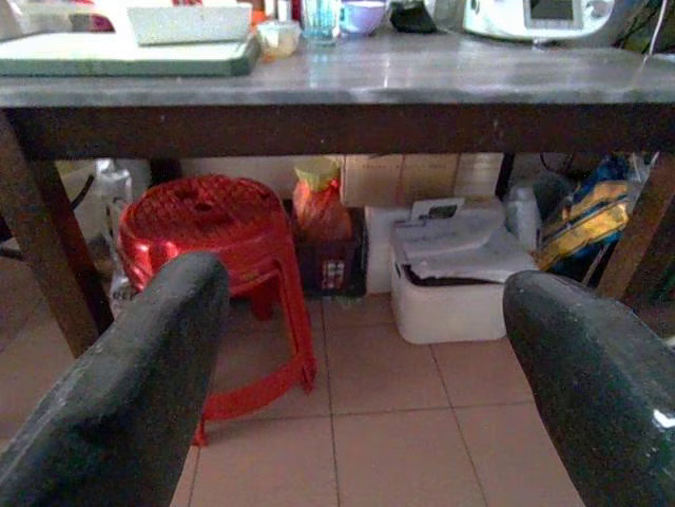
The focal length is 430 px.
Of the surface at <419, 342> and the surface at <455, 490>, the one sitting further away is the surface at <419, 342>.
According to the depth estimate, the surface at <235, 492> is 773 mm from the camera.
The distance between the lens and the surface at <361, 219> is 1131 mm.
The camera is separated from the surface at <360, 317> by 1118 mm.
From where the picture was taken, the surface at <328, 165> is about 1054 mm away.
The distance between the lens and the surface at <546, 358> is 84 mm.
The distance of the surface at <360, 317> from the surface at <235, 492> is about 497 mm.
